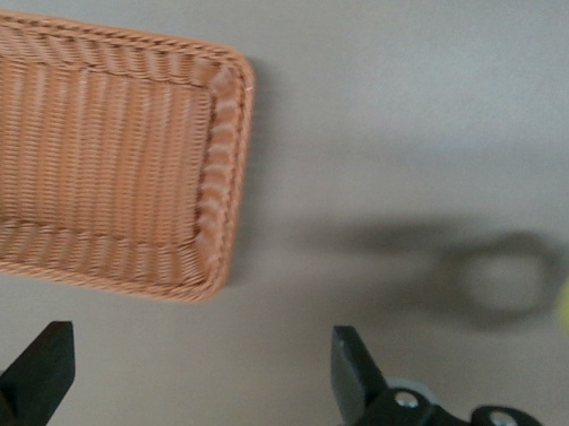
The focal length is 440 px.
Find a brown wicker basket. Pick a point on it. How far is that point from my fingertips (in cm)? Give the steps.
Where the fingertips would meet: at (203, 348), depth: about 16.4 cm
Brown wicker basket: at (52, 149), depth: about 46.2 cm
Forward = object depth - fingertip depth = 46.2 - 16.4 = 29.8 cm
Right of the fingertips: about -17.8 cm
Down from the fingertips: about -9.8 cm
Total distance = sqrt(forward^2 + right^2 + down^2) = sqrt(29.8^2 + (-17.8)^2 + (-9.8)^2) = 36.1 cm
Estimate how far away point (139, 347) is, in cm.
50.1
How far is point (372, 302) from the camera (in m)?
0.49
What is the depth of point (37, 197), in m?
0.47
